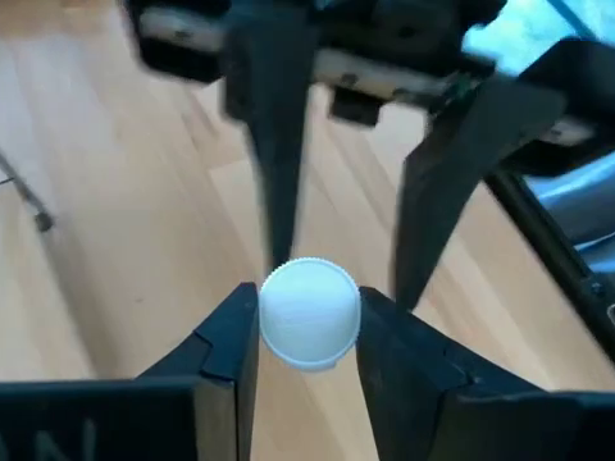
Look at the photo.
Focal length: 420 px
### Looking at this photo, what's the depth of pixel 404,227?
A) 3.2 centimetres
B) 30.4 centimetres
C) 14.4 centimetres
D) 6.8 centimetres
C

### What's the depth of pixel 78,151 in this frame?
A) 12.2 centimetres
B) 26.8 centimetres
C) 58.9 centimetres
B

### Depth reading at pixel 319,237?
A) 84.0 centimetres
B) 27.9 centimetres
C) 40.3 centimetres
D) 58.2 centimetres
B

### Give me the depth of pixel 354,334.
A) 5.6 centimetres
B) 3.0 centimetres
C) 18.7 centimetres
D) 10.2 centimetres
D

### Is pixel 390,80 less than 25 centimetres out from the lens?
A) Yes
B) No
A

